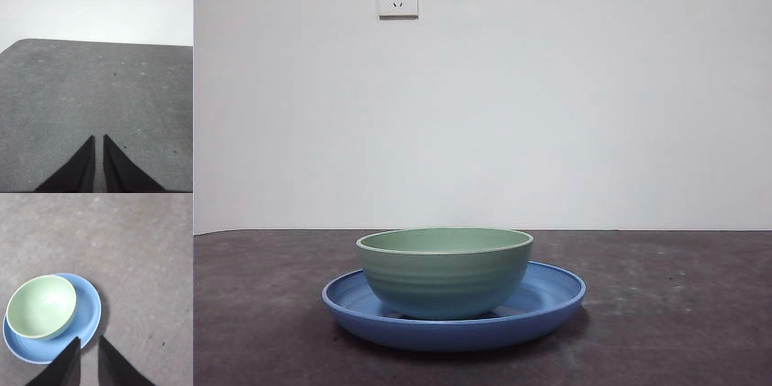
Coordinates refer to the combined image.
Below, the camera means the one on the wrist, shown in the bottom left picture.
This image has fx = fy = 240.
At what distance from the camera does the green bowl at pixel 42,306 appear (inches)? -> 19.9
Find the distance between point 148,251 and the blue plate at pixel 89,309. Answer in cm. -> 19.9
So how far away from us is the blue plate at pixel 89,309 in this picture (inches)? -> 19.2
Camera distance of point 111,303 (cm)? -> 49.2
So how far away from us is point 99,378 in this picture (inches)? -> 4.5
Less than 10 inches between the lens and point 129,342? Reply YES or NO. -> NO
